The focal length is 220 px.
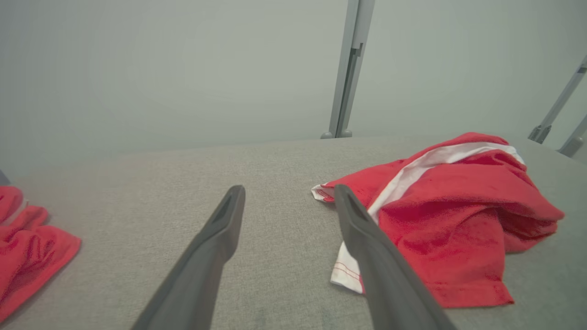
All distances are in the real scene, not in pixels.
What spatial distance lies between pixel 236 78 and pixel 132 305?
1.800 ft

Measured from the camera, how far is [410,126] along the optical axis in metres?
0.833

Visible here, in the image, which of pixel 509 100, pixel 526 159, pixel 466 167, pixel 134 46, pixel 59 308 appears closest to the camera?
pixel 59 308

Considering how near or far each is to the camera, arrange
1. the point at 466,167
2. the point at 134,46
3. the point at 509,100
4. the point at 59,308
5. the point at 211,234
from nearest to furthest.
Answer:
the point at 211,234 < the point at 59,308 < the point at 466,167 < the point at 134,46 < the point at 509,100

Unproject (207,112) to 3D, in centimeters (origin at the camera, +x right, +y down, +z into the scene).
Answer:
(-23.9, -17.5, 61.7)

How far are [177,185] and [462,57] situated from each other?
3.005 feet

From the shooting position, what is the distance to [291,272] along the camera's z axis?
0.204 meters

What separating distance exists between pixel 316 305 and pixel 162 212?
194 mm

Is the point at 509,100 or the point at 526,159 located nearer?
the point at 526,159

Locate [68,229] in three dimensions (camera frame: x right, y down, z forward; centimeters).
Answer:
(-24.3, 5.9, 23.0)

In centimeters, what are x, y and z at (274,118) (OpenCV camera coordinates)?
(-5.9, -17.3, 67.6)

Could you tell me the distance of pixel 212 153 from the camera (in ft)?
1.220

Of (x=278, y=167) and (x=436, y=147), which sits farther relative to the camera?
(x=278, y=167)

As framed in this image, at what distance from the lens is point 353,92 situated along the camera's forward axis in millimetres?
705

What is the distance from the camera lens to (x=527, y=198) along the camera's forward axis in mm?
196

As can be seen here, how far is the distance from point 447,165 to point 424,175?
2.6 centimetres

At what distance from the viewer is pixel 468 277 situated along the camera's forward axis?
19.0 centimetres

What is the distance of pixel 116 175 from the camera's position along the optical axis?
0.315 m

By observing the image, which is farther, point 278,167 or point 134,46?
point 134,46

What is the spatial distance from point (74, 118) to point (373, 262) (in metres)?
0.760

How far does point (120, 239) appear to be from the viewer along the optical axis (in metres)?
0.221

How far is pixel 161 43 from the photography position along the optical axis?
0.501 m

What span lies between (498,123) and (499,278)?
3.434ft
